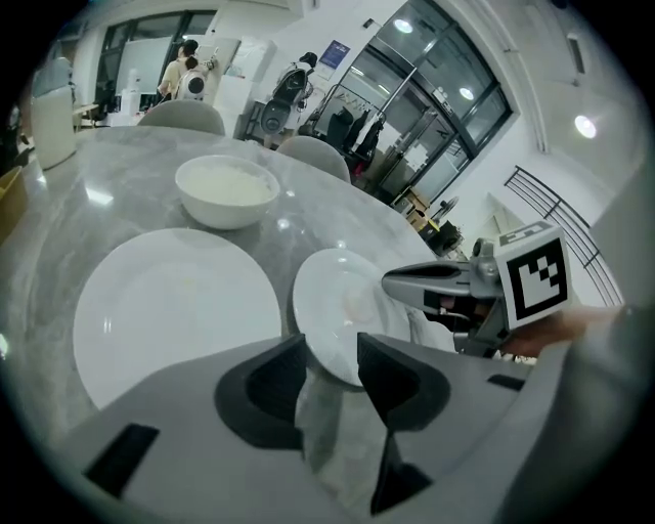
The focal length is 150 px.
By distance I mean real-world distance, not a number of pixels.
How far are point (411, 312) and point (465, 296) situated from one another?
107 millimetres

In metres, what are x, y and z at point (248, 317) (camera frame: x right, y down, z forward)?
(-0.059, 0.042, 0.097)

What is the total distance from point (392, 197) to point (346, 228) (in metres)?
3.810

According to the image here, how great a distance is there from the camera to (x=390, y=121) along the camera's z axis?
226.5cm

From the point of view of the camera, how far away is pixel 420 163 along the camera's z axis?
287.9cm

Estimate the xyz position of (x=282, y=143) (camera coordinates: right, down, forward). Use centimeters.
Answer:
(-14.7, -35.0, 39.1)

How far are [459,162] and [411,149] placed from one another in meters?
1.445

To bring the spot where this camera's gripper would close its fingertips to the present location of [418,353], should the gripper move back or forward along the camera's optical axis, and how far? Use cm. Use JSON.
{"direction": "back", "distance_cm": 4.5}

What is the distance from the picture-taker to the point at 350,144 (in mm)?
2198

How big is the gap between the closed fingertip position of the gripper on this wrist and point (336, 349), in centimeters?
2.9

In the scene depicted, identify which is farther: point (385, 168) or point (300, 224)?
point (385, 168)

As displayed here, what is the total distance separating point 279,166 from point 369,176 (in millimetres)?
3364

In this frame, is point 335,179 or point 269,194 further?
point 335,179

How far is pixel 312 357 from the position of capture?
0.111 m

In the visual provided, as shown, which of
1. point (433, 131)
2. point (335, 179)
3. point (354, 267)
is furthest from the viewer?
point (433, 131)

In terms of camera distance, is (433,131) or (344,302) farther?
(433,131)

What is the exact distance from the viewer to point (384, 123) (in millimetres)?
2296

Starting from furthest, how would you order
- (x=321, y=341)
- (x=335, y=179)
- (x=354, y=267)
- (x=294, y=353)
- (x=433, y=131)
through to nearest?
(x=433, y=131)
(x=335, y=179)
(x=354, y=267)
(x=321, y=341)
(x=294, y=353)

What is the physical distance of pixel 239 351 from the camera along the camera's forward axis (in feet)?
0.240

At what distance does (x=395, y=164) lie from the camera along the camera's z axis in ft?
9.449

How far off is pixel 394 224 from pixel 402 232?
0.114 feet

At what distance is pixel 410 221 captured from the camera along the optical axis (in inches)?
124.00

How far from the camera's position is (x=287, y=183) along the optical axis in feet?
0.862

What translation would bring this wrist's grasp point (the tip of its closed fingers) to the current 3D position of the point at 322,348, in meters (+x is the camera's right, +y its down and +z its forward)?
(-0.015, 0.021, 0.007)

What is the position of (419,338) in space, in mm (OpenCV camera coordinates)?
(123, 112, 186)

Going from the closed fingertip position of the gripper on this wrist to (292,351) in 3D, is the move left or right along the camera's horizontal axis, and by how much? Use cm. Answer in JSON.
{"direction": "left", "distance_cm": 3.3}

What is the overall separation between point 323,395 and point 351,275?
0.430 feet
